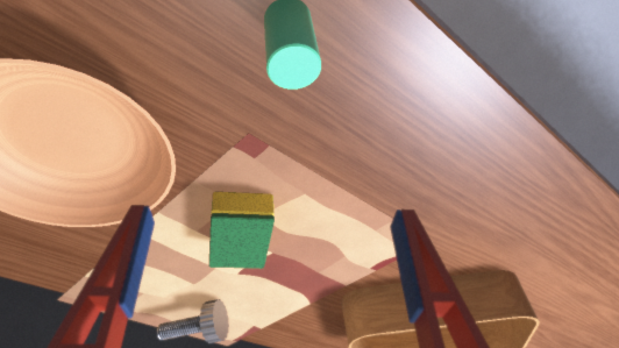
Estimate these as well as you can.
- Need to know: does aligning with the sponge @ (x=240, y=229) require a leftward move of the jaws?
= Yes.
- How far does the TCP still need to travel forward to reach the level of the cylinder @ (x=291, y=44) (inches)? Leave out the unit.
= 4.3
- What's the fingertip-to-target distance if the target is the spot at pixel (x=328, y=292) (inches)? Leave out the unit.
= 17.6
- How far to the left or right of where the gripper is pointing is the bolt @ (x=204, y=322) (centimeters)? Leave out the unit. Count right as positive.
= -8.4
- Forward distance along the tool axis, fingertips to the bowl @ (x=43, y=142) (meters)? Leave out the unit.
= 0.144
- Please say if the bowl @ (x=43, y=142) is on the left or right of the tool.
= left
